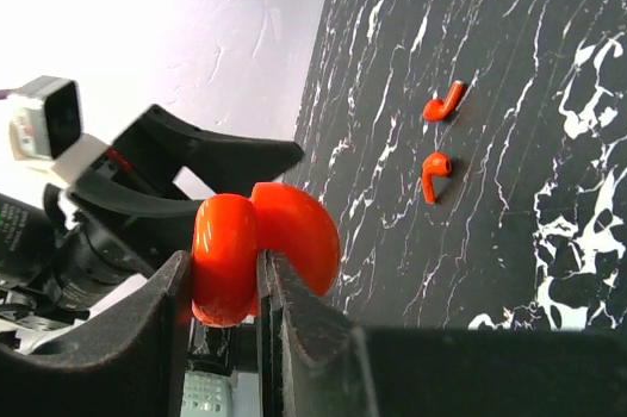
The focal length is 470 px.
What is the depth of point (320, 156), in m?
0.591
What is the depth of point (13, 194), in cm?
77.5
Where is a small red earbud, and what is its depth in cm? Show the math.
Pixel: (438, 165)
Opposite edges: (423, 193), (443, 155)
Apparent size = √((443 − 423)² + (193 − 155)²) = 43 px
Physical size ≈ 2.8 cm
Depth = focal length × physical size ÷ apparent size = 470 × 2.8 ÷ 43 = 30.6 cm
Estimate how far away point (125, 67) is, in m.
0.745
